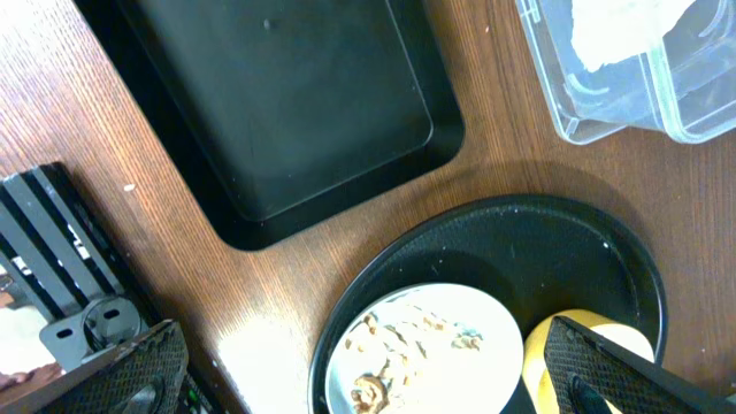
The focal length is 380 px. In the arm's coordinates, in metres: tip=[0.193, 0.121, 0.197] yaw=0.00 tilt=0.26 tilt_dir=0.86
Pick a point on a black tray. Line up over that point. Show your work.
Black tray: at (292, 91)
Where the gripper would land: (322, 183)
Gap right in the image ≈ -0.020 m
Gap up in the image ≈ 0.069 m
Image right, in the arm's axes = (cos(yaw), sin(yaw)) = (cos(0.00), sin(0.00)) = (1.000, 0.000)
Image up, in the arm's axes = (-sin(yaw), cos(yaw)) = (0.000, 1.000)
Move = gap right · image right + gap up · image up = -0.020 · (1.000, 0.000) + 0.069 · (0.000, 1.000) = (-0.020, 0.069) m
Goal = tip + move = (0.193, 0.121) + (-0.020, 0.069) = (0.173, 0.190) m
Length of the move = √((-0.020)² + 0.069²) = 0.072 m
Lined up already (within 0.02 m)? 0.072 ≥ 0.02, so no
